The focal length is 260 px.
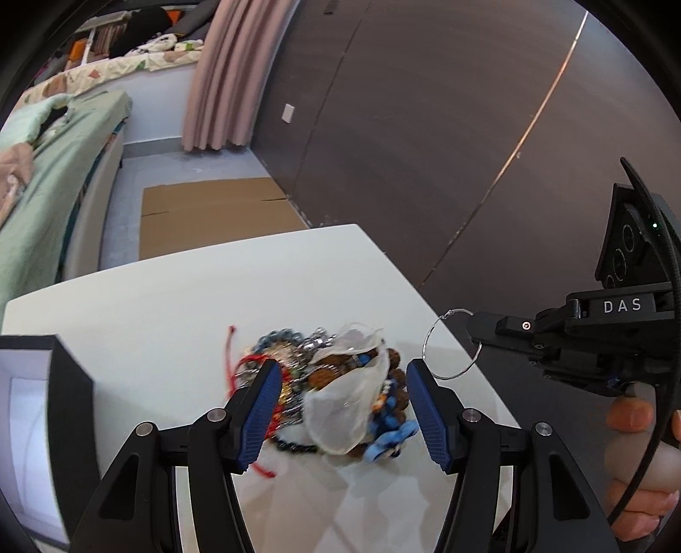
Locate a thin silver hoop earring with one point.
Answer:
[450, 346]

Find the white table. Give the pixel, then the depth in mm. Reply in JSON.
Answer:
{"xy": [170, 306], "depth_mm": 176}

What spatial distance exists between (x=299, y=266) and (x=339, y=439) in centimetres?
16.9

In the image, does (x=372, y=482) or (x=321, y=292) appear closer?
(x=372, y=482)

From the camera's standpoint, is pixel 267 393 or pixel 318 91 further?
pixel 318 91

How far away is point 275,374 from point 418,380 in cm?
6.1

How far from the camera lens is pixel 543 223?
1.342ft

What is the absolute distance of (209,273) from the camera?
0.689ft

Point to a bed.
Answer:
(50, 179)

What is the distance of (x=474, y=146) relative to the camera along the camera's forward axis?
0.480 metres

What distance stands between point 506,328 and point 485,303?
49.9 centimetres

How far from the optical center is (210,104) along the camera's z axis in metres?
0.969

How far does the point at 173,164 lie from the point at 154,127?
314 millimetres

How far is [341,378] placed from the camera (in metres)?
0.153

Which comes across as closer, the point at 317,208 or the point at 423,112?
the point at 423,112

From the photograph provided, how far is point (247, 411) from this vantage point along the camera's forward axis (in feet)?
0.254

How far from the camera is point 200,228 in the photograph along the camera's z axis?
0.853 meters

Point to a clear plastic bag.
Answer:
(348, 403)

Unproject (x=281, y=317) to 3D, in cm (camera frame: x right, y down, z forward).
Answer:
(-5.0, 1.7, 21.0)

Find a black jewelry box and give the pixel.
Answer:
(47, 409)

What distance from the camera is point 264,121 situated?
1223mm

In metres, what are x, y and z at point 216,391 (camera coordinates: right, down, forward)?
(-0.084, 0.064, 0.152)
